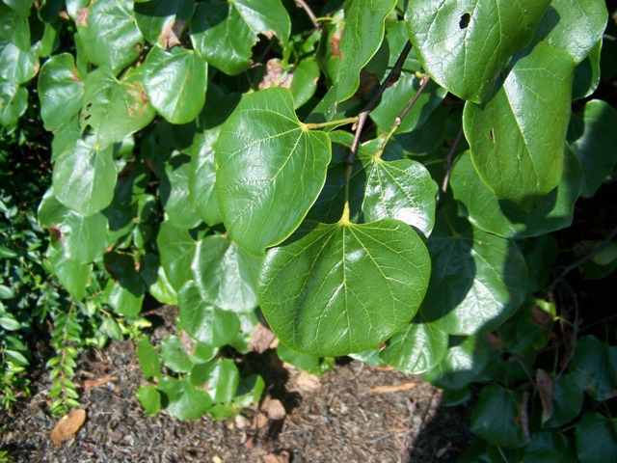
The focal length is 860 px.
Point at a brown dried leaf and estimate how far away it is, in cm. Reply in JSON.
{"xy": [546, 393], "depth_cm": 71.8}
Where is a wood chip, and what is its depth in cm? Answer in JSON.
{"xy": [393, 388], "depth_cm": 84.3}
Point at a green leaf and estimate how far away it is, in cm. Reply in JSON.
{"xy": [342, 285], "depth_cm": 48.0}
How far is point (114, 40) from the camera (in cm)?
59.5
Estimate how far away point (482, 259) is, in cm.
57.9
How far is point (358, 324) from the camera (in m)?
0.48
